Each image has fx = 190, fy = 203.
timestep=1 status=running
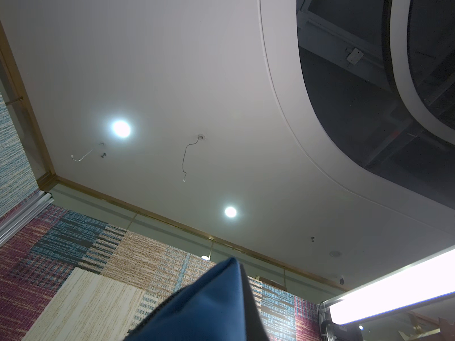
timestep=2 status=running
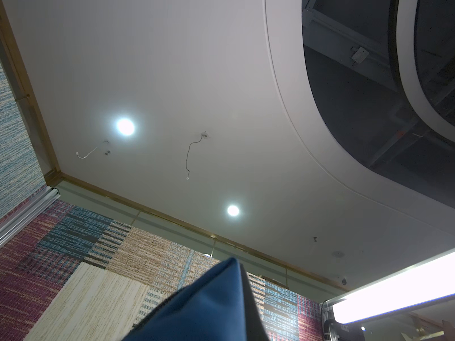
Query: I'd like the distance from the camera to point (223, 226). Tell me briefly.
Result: Depth: 2.54 metres.
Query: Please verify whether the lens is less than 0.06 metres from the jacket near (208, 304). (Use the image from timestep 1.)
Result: No
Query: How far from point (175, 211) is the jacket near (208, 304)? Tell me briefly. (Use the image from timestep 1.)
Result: Close to 2.56 metres.
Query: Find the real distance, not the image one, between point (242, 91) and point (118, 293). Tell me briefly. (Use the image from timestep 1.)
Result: Close to 1.29 metres.
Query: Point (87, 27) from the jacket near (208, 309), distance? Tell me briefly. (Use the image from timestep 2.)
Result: Around 1.95 metres, point to point.
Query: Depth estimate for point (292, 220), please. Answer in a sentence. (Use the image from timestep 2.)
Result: It's about 2.18 metres away.
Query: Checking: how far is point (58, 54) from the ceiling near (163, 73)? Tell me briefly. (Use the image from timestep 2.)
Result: Somewhere around 0.92 metres.
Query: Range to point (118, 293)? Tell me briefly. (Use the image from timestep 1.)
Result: 0.54 metres from the camera.
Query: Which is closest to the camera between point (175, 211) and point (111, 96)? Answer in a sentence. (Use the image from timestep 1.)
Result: I'd say point (111, 96).
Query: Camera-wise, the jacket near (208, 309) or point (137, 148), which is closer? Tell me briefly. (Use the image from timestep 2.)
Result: The jacket near (208, 309), I think.
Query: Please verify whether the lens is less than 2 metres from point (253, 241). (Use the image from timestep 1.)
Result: No
